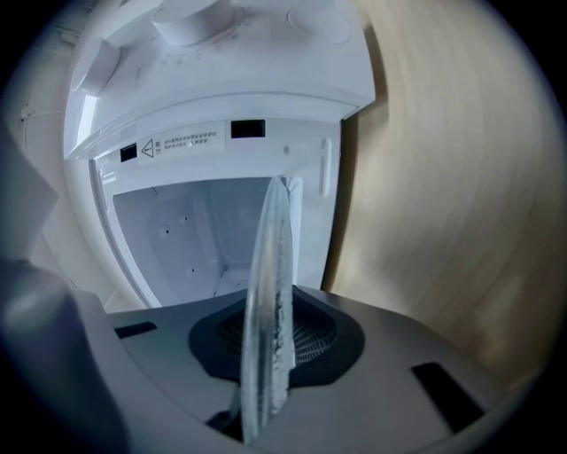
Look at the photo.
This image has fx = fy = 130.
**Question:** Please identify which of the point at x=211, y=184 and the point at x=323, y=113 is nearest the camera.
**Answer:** the point at x=323, y=113

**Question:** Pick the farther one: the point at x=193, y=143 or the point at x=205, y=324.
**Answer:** the point at x=193, y=143

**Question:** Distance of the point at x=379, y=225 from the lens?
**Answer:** approximately 83 mm

